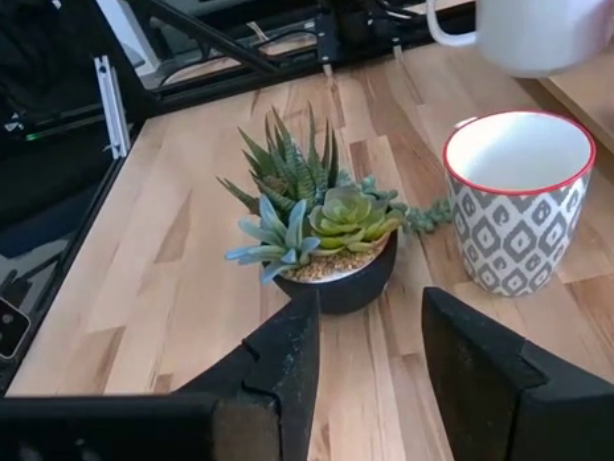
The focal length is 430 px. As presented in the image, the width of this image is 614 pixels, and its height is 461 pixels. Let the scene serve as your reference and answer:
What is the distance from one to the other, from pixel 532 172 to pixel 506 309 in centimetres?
9.5

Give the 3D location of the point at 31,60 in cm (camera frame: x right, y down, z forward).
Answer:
(-82.3, -50.8, 132.6)

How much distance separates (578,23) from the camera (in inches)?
11.04

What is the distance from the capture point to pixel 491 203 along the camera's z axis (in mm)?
234

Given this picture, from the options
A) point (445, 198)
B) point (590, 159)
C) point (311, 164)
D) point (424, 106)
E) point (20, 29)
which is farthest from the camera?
point (20, 29)

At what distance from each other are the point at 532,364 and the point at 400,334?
0.802ft

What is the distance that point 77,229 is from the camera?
0.520 meters

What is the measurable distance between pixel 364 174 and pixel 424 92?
0.172 meters

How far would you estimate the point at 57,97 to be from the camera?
140.7cm

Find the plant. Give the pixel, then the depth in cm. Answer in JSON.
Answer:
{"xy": [318, 220], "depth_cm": 29.3}

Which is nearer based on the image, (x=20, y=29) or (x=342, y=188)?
(x=342, y=188)

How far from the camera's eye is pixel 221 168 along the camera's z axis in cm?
53.3

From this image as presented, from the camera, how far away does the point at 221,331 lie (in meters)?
0.349

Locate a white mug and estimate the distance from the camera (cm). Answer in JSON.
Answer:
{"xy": [537, 28], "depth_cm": 28.9}

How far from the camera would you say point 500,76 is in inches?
20.30

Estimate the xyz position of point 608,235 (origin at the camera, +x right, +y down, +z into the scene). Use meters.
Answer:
(0.228, 0.004, 0.310)

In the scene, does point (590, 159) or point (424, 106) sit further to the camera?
point (424, 106)

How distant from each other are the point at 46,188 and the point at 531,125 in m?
1.234

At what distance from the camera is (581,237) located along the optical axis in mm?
315
